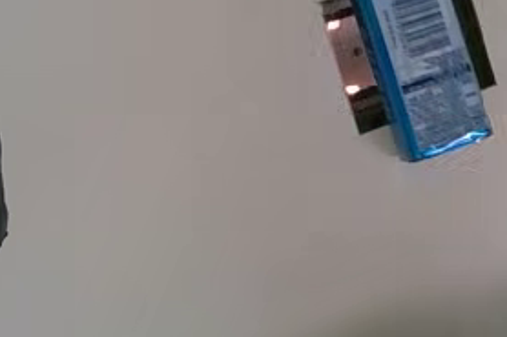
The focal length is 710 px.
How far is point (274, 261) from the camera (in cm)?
30.4
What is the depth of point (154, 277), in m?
0.291
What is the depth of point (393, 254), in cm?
31.8
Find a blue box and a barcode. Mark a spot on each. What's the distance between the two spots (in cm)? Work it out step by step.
Blue box: pixel (424, 71), depth ≈ 30.0 cm
Barcode: pixel (420, 20), depth ≈ 30.1 cm
Difference across the image ≈ 2.2 cm
Depth difference = 30.1 - 30.0 = 0.1 cm
Straight-line distance = sqrt(difference across the image^2 + depth difference^2) = sqrt(2.2^2 + 0.1^2) = 2.2 cm
